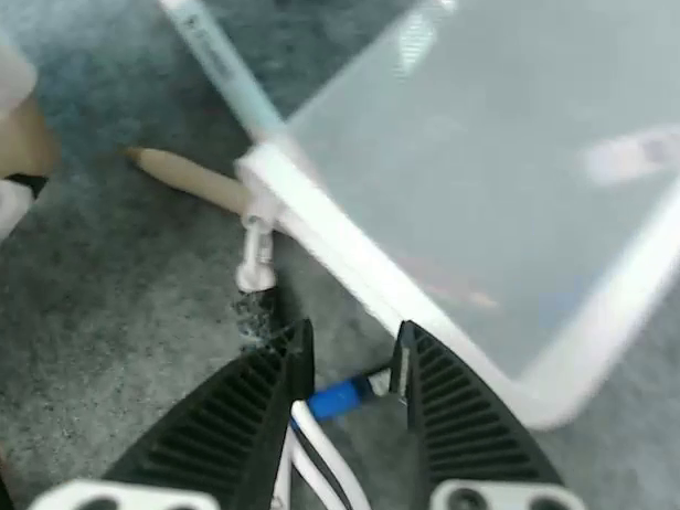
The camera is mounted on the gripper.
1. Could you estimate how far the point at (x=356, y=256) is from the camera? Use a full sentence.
The camera is separated from the point at (x=356, y=256) by 16.2 cm.
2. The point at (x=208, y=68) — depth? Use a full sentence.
The distance between the lens and the point at (x=208, y=68) is 19.6 cm.
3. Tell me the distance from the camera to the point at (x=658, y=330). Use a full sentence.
Relative to the camera, the point at (x=658, y=330) sits at a depth of 20.4 cm.
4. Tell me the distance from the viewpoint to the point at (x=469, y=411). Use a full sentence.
The point at (x=469, y=411) has a depth from the camera of 9.6 cm.
